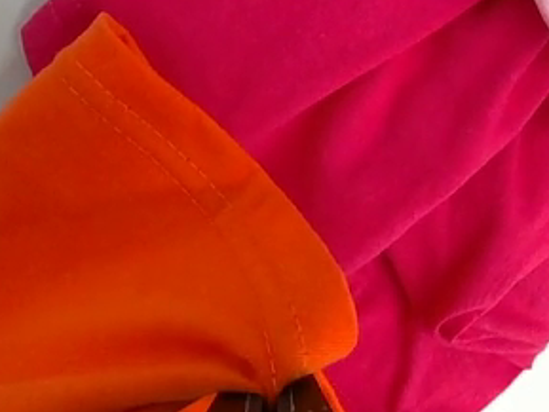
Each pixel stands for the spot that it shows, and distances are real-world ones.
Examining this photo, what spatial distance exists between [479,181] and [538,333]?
71 mm

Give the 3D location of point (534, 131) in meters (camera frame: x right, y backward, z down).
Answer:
(0.079, -0.227, -0.022)

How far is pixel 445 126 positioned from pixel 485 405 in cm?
13.5

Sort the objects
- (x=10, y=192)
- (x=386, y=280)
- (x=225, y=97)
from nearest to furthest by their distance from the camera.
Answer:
(x=10, y=192) < (x=225, y=97) < (x=386, y=280)

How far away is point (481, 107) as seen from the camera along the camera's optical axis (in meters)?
0.206

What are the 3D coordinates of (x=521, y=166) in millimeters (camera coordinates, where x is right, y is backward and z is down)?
(74, -225, -12)

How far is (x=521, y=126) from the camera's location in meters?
0.215

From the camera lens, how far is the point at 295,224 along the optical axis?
0.142 m

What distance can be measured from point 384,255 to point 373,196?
0.172ft

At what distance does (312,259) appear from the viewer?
0.138m

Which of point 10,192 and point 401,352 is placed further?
point 401,352

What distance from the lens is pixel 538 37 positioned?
207 millimetres

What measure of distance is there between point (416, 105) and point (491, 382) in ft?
0.434

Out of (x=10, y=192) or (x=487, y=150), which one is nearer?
(x=10, y=192)

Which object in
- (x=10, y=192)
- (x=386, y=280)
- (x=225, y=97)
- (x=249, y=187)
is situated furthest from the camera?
(x=386, y=280)

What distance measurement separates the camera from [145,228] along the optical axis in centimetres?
15.7

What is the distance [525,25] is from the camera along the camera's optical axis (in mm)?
207

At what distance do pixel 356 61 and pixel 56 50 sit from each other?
81 mm

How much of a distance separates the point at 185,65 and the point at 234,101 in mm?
16

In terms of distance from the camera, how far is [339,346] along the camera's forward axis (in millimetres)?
131

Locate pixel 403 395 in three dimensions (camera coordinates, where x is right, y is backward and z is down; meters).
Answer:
(0.049, -0.274, 0.072)

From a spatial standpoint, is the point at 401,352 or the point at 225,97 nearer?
the point at 225,97

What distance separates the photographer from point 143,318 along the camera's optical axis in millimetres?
144
